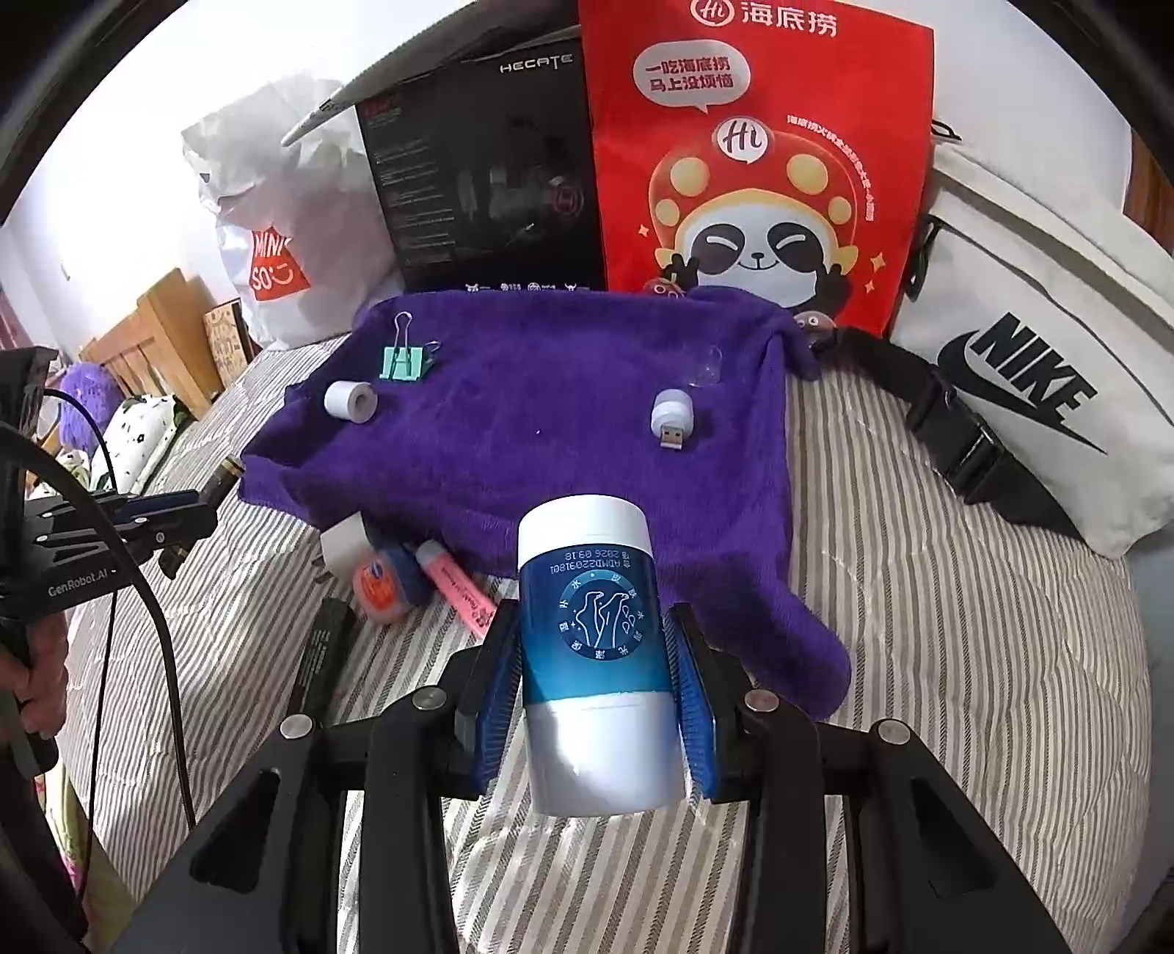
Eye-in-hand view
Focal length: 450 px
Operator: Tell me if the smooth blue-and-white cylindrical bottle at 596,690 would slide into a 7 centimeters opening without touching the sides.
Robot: Yes
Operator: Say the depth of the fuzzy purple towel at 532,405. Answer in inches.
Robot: 11.2
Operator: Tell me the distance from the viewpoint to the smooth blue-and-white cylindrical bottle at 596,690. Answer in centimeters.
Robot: 8.8
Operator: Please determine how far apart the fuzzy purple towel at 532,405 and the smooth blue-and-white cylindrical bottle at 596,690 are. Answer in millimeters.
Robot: 224
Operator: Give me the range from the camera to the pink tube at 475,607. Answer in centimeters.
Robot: 19.2
